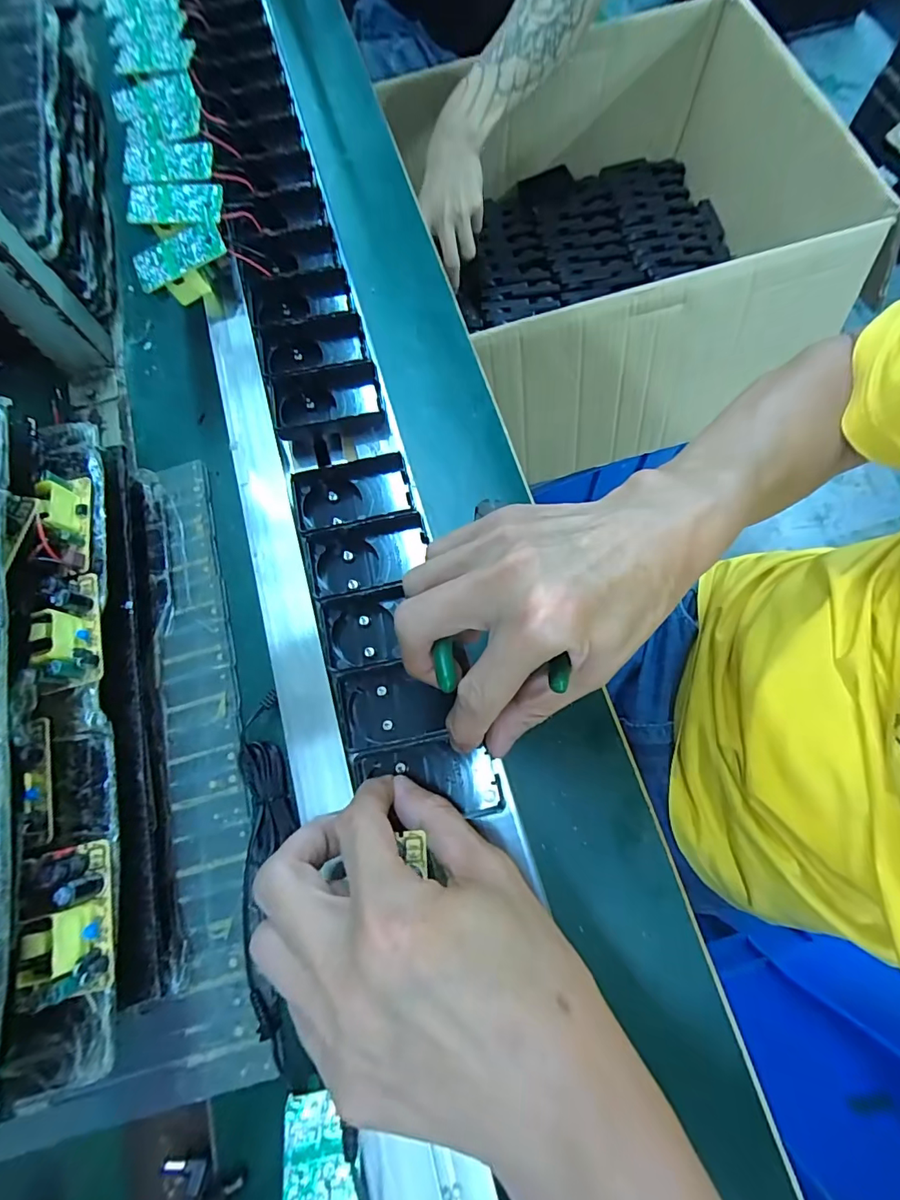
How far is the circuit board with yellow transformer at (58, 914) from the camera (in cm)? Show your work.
Opposite edges: (62, 848), (62, 1000)
Real span ≈ 7.1 cm
Apparent span = 1000 - 848 = 152 px
Focal length ≈ 480 px
Distance = focal length · real span / apparent span = 480 · 7.1 / 152 = 22.4 cm
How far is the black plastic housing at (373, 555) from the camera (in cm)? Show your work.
Opposite edges: (307, 566), (428, 543)
Real span ≈ 7.5 cm
Apparent span = √((428 - 307)² + (566 - 543)²) = 123 px
Distance = focal length · real span / apparent span = 480 · 7.5 / 123 = 29.3 cm
